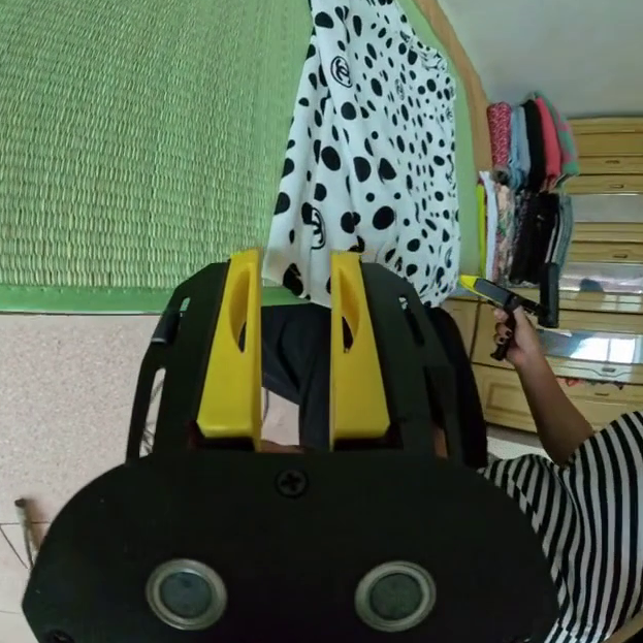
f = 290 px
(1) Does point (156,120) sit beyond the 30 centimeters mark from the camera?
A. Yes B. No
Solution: B. No
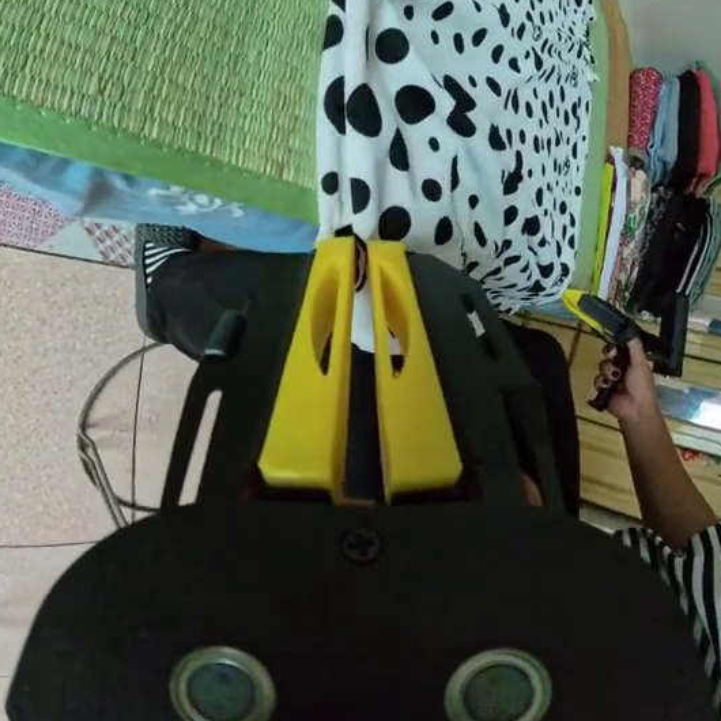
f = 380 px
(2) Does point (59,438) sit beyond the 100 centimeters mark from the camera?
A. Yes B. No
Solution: B. No
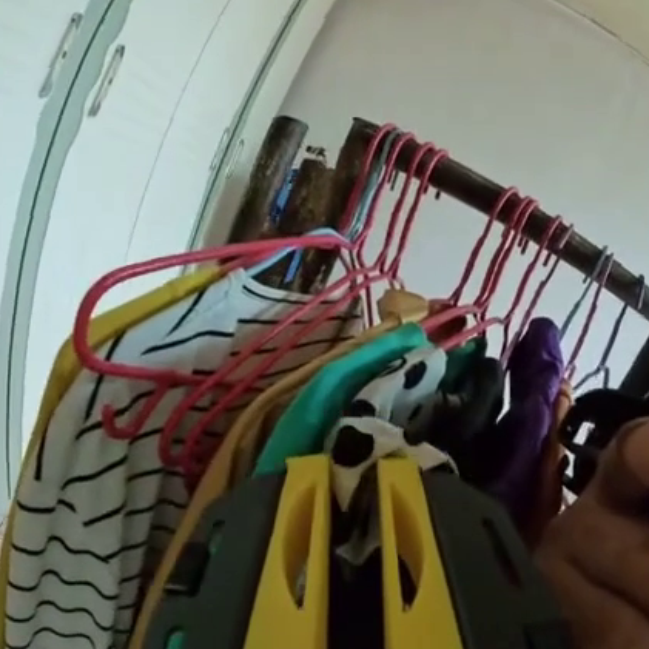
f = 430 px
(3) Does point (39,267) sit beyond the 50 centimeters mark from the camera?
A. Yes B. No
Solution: A. Yes
